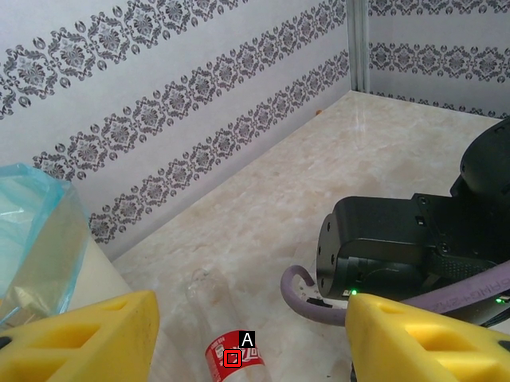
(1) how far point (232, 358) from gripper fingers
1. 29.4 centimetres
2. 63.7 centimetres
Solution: 1
